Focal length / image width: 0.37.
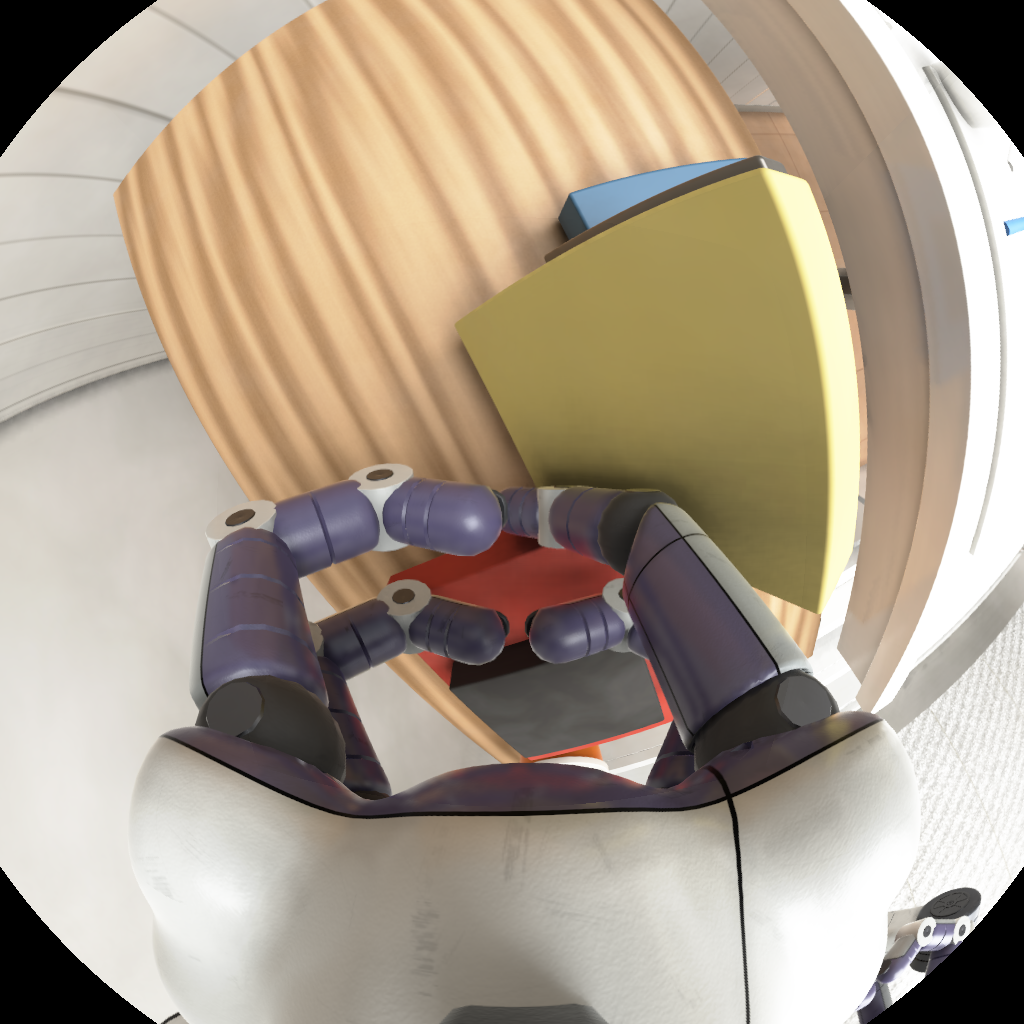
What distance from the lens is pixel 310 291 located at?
19.9 centimetres

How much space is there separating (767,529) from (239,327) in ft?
1.095

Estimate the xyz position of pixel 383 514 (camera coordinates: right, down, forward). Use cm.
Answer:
(-4.5, 0.1, 12.6)

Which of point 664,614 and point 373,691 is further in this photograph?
point 373,691

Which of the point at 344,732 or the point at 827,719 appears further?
the point at 344,732

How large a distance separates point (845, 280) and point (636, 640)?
2.997 feet

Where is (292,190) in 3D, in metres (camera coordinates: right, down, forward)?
(-0.152, -0.223, 0.160)

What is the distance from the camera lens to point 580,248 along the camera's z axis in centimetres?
8.6

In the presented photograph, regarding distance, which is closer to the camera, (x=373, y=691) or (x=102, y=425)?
(x=102, y=425)

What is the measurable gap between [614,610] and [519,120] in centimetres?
29.5

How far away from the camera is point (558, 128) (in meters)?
0.148

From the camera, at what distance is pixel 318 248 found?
18.5 cm

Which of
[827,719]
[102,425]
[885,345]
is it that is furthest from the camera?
[102,425]

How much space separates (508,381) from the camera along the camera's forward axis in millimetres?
172

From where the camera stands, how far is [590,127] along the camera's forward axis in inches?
5.77

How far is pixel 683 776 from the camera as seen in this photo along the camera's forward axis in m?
0.084

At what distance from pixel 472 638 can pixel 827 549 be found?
130 millimetres

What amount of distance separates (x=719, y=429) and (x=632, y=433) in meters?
0.037

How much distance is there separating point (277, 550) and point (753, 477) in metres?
0.136

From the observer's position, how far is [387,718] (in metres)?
1.087

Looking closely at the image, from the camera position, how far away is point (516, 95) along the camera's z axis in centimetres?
13.4

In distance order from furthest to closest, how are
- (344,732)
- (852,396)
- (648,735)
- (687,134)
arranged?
(648,735), (687,134), (344,732), (852,396)

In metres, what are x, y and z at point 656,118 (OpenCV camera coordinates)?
(0.097, -0.264, 0.138)
